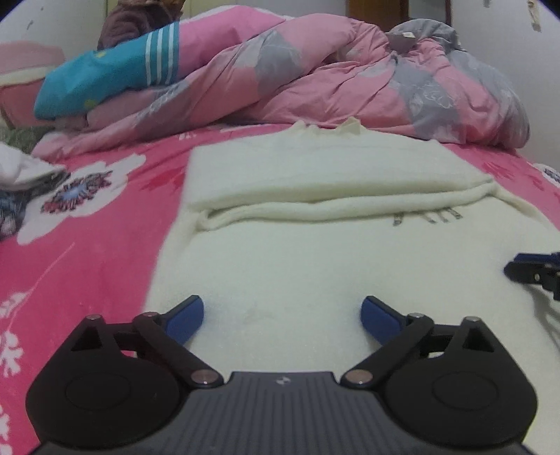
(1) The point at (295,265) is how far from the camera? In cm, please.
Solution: About 17.3 cm from the camera.
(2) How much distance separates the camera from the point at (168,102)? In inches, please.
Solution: It's about 16.9 in away.
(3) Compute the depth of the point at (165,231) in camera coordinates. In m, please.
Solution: 0.221 m from the camera.
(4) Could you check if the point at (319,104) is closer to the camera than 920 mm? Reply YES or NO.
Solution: YES.
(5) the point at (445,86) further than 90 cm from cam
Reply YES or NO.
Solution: NO.
